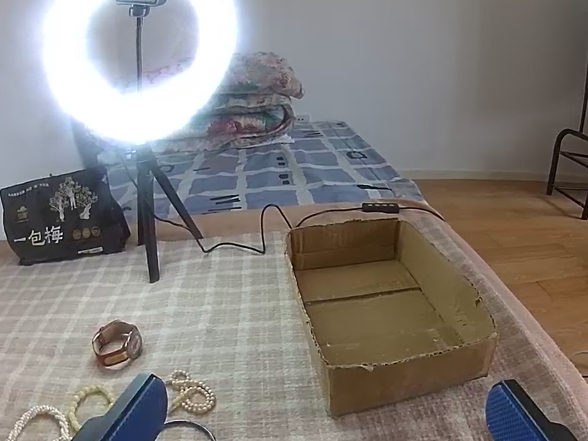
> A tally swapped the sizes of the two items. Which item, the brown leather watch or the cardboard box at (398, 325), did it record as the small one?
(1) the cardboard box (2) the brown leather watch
(1)
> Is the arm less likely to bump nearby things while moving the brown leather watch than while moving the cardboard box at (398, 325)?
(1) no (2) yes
(2)
